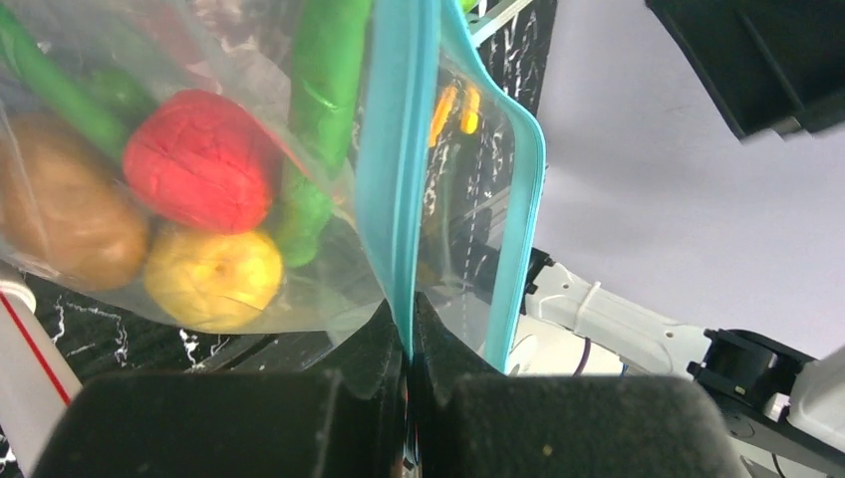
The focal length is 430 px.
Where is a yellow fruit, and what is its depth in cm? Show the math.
Pixel: (212, 273)
Opposite edges: (145, 275), (279, 285)
Size in pixels = sqrt((279 - 145)^2 + (285 - 275)^2) = 134 px
Physical size ≈ 6.9 cm
Depth = focal length * physical size / size in pixels = 430 * 6.9 / 134 = 22.1 cm
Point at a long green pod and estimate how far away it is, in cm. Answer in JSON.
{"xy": [303, 204], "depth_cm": 23.6}
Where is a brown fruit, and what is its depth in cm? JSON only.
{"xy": [75, 224], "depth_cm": 21.3}
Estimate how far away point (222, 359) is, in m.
0.39
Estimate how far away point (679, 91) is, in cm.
60.2
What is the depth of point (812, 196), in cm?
56.5
